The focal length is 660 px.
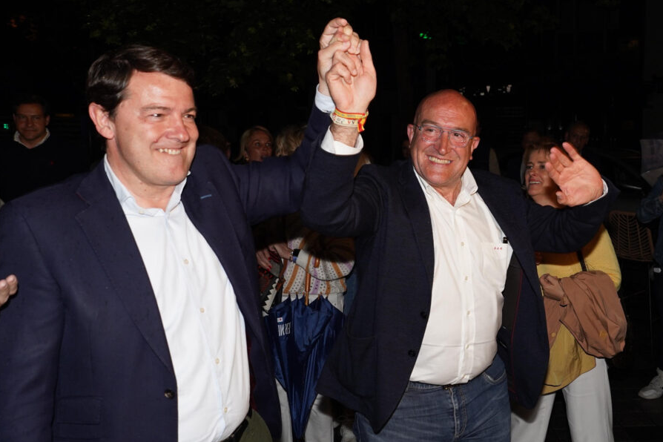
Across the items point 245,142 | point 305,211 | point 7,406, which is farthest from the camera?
point 245,142

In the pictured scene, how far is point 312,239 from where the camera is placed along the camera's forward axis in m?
4.71

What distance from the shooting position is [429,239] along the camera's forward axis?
2957 mm

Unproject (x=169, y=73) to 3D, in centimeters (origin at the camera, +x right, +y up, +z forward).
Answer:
(-54, 49, 221)

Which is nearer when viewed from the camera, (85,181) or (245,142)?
(85,181)

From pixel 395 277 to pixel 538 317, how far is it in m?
0.80

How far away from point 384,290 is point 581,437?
1918 mm

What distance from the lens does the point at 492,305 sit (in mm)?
3157

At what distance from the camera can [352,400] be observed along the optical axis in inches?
121

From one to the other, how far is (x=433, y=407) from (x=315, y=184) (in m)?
1.30

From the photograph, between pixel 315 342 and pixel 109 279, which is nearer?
pixel 109 279

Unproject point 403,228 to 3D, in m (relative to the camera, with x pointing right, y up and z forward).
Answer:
(0.32, -0.03, 2.96)

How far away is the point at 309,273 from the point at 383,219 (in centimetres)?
178

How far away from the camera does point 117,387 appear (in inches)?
79.5

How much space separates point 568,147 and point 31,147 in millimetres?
5619

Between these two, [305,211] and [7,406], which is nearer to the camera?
[7,406]

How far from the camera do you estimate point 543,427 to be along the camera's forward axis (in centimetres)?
414

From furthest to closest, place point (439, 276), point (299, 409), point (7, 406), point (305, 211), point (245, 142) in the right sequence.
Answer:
point (245, 142) > point (299, 409) > point (439, 276) > point (305, 211) > point (7, 406)

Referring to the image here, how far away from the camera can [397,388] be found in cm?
289

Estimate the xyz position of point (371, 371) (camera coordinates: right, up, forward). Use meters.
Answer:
(0.18, -0.67, 2.96)

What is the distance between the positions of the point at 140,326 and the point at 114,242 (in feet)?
0.92

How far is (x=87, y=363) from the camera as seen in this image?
6.58 feet

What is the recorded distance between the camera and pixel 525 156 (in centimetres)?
514
